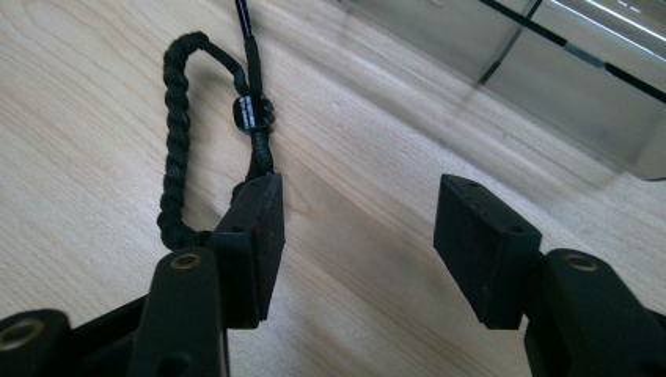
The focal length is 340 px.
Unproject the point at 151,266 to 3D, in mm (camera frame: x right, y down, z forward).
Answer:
(-67, 29, 127)

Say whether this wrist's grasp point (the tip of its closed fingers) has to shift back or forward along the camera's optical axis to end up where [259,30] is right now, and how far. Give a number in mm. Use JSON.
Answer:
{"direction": "forward", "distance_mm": 23}

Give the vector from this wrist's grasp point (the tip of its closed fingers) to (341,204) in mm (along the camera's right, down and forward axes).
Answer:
(-5, 0, 12)

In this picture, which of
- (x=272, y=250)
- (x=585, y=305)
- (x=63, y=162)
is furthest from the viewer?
(x=63, y=162)

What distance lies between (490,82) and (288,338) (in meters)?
0.119

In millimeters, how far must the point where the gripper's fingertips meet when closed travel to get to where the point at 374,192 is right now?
14

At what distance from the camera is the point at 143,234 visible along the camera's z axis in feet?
0.420

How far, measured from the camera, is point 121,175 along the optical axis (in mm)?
132

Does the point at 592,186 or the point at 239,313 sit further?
the point at 592,186

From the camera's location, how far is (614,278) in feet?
0.201

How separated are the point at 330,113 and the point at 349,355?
0.285 ft

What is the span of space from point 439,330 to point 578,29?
0.399 feet

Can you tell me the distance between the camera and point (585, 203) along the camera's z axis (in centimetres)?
11.9

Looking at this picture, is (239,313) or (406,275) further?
(406,275)

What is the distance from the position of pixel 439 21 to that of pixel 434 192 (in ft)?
0.217

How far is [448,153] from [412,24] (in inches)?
2.05

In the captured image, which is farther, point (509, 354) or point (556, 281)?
point (509, 354)

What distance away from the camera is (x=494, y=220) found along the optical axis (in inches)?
2.86

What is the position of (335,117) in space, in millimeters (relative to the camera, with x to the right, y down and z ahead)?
(1, -27, 129)

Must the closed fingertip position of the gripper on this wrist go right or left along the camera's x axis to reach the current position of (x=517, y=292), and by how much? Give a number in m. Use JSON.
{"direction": "right", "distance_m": 0.030}

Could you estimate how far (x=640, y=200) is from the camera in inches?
4.63

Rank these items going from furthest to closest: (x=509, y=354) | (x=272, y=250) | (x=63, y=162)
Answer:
(x=63, y=162) → (x=509, y=354) → (x=272, y=250)

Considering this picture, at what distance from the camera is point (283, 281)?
122 millimetres

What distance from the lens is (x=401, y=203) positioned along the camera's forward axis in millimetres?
123

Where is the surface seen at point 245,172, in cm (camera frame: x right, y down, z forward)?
(-3.3, -0.6, 12.9)

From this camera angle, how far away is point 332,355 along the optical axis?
0.118 metres

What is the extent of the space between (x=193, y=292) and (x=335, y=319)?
72 mm
